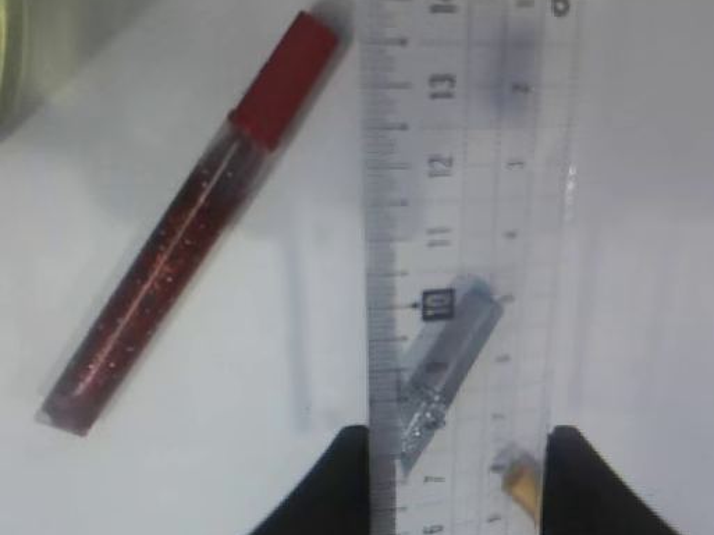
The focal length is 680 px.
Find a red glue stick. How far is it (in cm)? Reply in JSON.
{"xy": [183, 234], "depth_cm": 17.5}
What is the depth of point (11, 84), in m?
0.167
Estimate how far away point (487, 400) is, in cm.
12.4
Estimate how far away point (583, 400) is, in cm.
21.2
